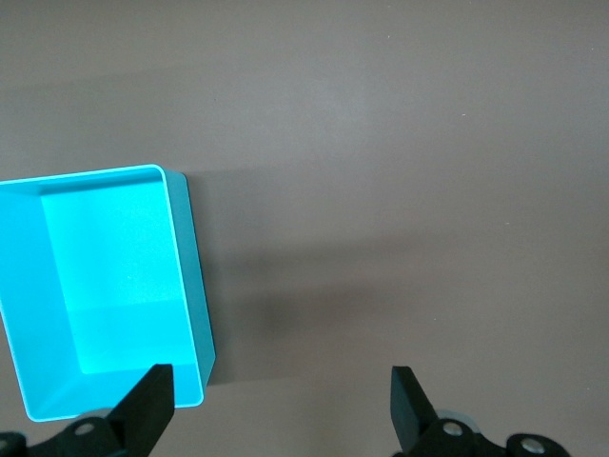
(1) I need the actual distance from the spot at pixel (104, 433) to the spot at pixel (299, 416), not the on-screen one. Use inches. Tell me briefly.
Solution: Just about 21.9 in.
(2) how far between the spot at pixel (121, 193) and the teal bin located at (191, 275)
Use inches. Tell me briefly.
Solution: Approximately 6.3 in.
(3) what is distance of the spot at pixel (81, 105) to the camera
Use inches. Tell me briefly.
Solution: Estimated at 20.0 in.
